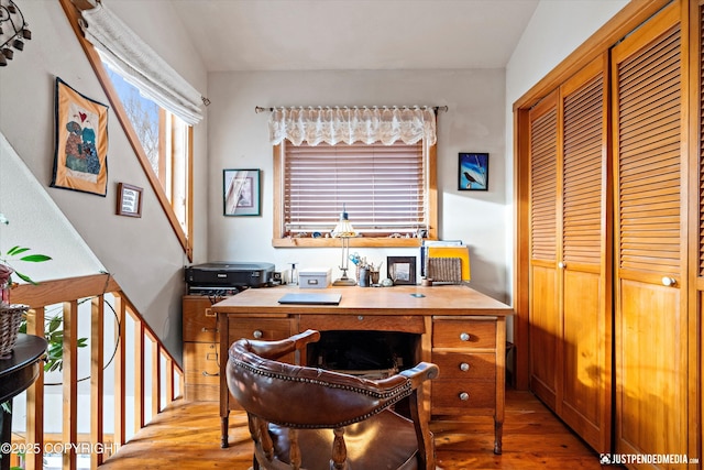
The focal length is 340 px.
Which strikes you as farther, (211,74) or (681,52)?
(211,74)

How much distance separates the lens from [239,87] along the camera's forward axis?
107 inches

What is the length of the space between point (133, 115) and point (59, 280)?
3.57 feet

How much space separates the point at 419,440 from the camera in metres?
1.12

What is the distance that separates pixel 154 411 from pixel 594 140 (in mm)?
3036

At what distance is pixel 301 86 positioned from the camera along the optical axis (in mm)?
2699

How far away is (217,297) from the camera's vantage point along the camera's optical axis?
7.45 feet

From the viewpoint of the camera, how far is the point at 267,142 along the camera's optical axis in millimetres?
2717

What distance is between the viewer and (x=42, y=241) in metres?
1.53

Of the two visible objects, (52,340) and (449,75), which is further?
(449,75)

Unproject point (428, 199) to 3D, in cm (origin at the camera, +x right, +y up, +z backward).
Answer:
(61, 28, -269)

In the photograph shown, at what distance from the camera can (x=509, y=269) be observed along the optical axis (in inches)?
101

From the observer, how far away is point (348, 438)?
1195 millimetres

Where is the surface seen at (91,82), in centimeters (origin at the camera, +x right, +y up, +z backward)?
(-120, 71, -155)

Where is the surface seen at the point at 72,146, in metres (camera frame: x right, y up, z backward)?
(-1.19, 0.38, -1.43)

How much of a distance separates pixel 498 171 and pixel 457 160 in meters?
0.34

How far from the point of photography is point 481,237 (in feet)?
8.77

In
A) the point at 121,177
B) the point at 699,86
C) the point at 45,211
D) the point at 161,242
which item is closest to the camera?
the point at 699,86

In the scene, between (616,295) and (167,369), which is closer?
(616,295)

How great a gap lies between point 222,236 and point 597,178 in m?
2.54

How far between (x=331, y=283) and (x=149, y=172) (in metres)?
1.37

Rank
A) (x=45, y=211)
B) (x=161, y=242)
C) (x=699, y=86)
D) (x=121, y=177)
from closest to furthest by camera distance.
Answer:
(x=699, y=86)
(x=45, y=211)
(x=121, y=177)
(x=161, y=242)

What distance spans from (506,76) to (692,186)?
1769 millimetres
